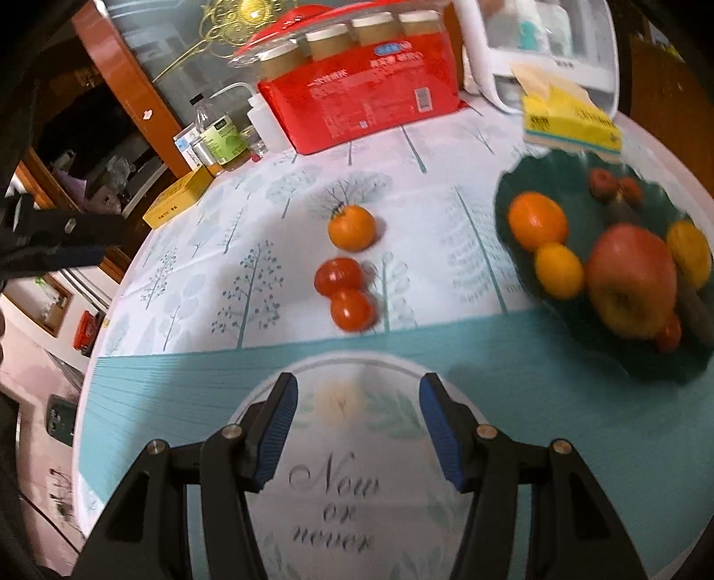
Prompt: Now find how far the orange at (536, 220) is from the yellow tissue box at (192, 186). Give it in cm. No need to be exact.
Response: Approximately 59 centimeters.

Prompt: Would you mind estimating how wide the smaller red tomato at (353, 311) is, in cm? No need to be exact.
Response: Approximately 3 centimeters.

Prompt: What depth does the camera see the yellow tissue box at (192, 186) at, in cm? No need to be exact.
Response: Approximately 45 centimeters.

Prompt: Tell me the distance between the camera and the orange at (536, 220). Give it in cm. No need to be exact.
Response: Approximately 14 centimeters.

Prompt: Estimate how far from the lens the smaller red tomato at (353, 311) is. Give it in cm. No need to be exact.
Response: Approximately 17 centimeters.

